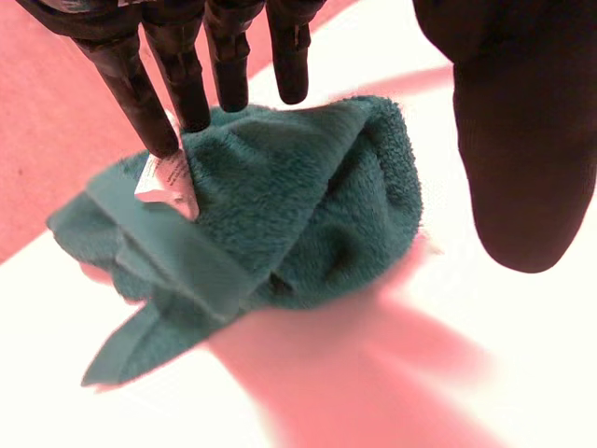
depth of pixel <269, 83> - 0.733 meters.
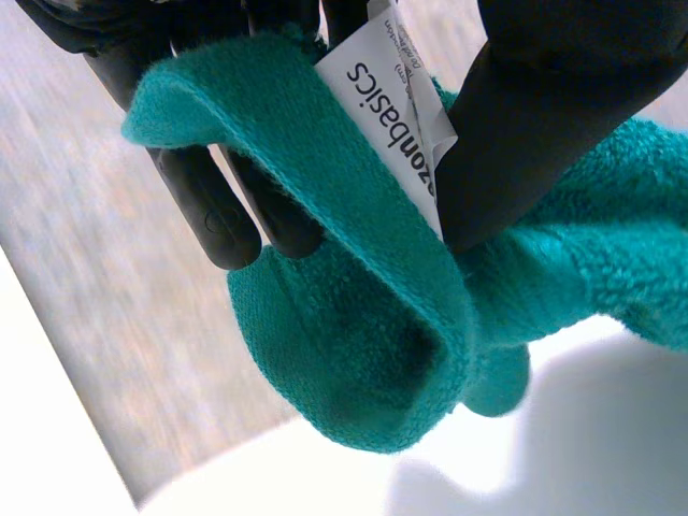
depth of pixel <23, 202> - 0.589 meters.
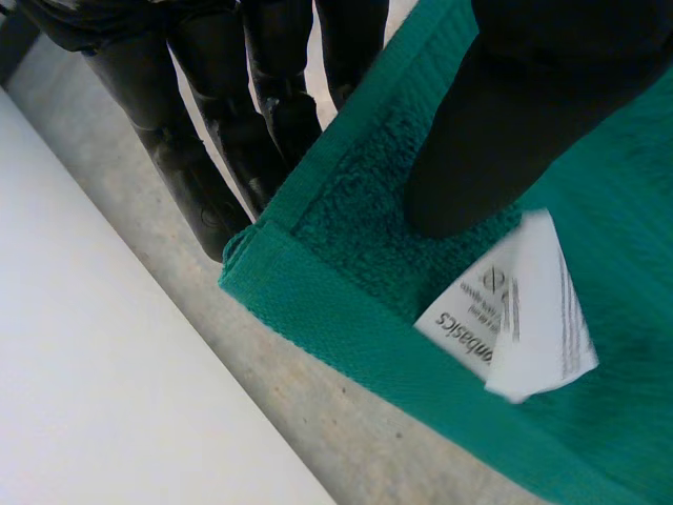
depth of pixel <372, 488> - 0.529 meters.
